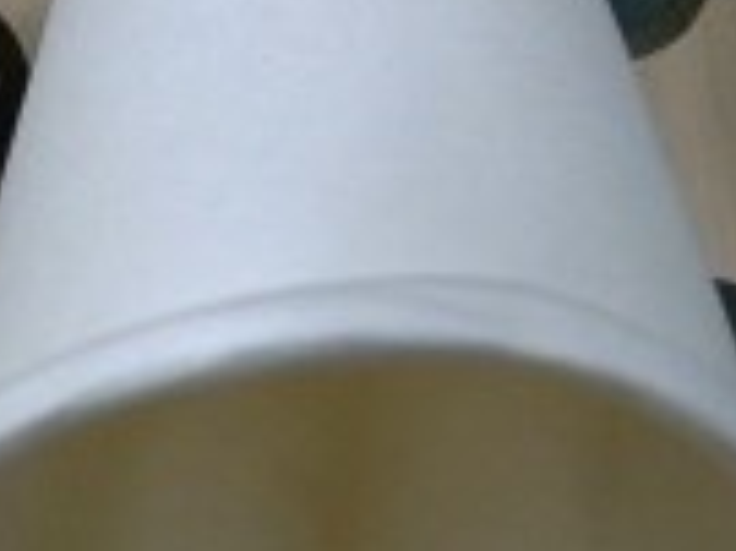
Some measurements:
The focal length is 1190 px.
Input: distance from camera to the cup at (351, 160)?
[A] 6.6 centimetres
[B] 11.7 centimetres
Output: [A] 6.6 centimetres
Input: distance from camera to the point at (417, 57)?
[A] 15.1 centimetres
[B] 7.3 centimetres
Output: [B] 7.3 centimetres
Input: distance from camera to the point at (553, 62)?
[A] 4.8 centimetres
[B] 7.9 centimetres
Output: [B] 7.9 centimetres
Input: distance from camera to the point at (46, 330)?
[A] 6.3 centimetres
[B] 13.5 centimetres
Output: [A] 6.3 centimetres
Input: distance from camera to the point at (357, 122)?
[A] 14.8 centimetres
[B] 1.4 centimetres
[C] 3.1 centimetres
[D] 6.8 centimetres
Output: [D] 6.8 centimetres
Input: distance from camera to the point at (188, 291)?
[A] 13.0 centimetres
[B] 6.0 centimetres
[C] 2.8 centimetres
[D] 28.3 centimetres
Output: [B] 6.0 centimetres
